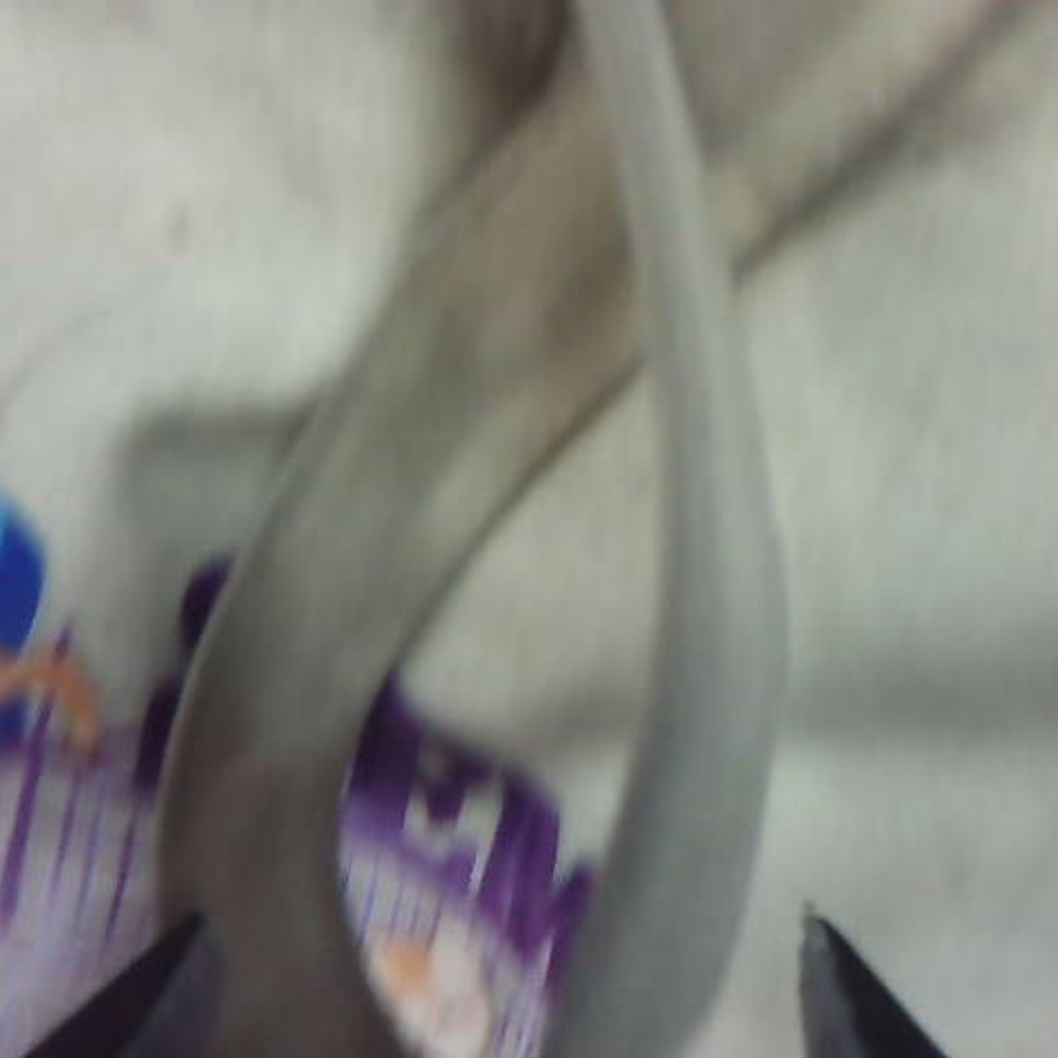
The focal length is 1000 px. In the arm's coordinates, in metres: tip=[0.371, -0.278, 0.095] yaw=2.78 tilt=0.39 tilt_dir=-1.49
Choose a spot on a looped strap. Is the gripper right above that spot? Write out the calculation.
Looped strap: at (706, 552)
Going straight down, the gripper lands at: (598, 743)
Offset right in the picture ≈ 0.014 m
Offset up in the picture ≈ 0.029 m
Picture right, in the arm's axes = (cos(yaw), sin(yaw)) = (cos(2.78), sin(2.78)) = (-0.935, 0.354)
Picture up, in the arm's axes = (-sin(yaw), cos(yaw)) = (-0.354, -0.935)
Move = offset right × picture right + offset up × picture up = 0.014 × (-0.935, 0.354) + 0.029 × (-0.354, -0.935) = (-0.023, -0.022) m
Goal = tip + move = (0.371, -0.278) + (-0.023, -0.022) = (0.348, -0.300) m
Distance to move = √((-0.023)² + (-0.022)²) = 0.032 m
Lined up (within 0.02 m)? 0.032 ≥ 0.02, so no
